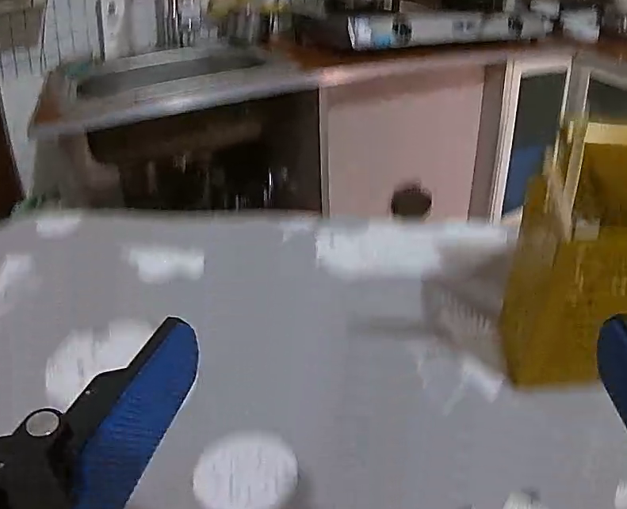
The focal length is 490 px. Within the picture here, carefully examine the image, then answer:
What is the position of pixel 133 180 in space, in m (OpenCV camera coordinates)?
(-0.569, -0.213, 1.454)

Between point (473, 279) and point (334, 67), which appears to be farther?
point (334, 67)

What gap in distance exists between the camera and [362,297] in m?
0.392

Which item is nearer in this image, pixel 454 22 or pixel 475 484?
pixel 475 484

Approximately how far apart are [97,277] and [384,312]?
0.833ft

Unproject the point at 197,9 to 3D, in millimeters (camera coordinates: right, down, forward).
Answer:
(-355, -683, 1254)

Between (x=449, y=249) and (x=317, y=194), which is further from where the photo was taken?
(x=317, y=194)

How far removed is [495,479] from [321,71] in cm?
90.1

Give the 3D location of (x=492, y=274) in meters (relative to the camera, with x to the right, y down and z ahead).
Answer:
(0.153, 0.019, 0.402)

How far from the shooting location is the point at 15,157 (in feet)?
4.210

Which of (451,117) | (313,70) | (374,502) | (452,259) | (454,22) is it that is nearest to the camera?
(374,502)

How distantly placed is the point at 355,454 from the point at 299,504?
4.8cm

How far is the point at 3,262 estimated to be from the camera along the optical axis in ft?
1.390

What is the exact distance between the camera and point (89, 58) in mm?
1233

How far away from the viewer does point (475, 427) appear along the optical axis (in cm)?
28.5

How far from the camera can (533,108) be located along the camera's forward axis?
4.401 ft

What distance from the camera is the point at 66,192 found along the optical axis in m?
0.866

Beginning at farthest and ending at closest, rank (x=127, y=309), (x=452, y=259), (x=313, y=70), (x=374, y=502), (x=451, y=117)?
1. (x=451, y=117)
2. (x=313, y=70)
3. (x=452, y=259)
4. (x=127, y=309)
5. (x=374, y=502)

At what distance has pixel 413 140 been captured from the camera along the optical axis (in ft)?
4.099

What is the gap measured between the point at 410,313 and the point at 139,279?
0.232 m

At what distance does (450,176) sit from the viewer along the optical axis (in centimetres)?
140.1

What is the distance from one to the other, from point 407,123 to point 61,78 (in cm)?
90.5

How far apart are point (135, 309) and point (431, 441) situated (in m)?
0.248
